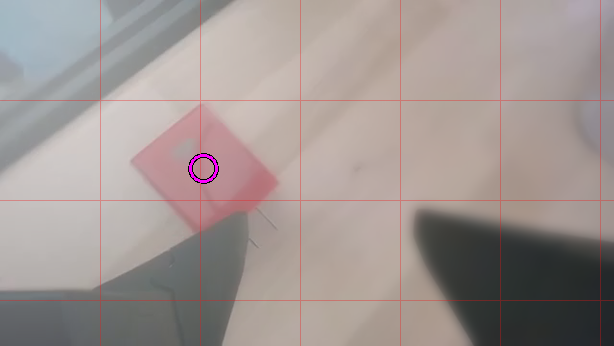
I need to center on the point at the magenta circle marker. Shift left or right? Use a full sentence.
The lateral correction needed for the point at the magenta circle marker is to the left.
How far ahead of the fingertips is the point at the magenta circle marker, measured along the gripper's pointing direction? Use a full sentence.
Counting only the direction the gripper points, the point at the magenta circle marker is ahead of the jaw tips by 4.4 cm.
